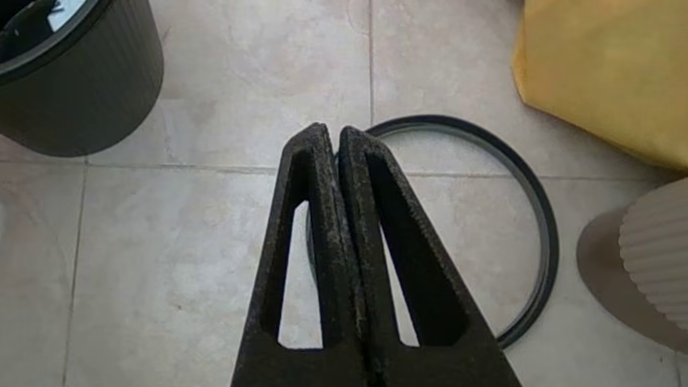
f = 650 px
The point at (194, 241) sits 0.66 m from the camera.
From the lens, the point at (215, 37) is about 0.70 m away.
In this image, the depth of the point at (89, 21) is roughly 0.43 m.
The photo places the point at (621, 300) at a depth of 0.65 m.
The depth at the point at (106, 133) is 0.62 m.
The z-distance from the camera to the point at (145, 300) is 0.64 m.
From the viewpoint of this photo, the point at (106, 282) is 0.64 m away.
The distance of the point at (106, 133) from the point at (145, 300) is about 0.17 m.
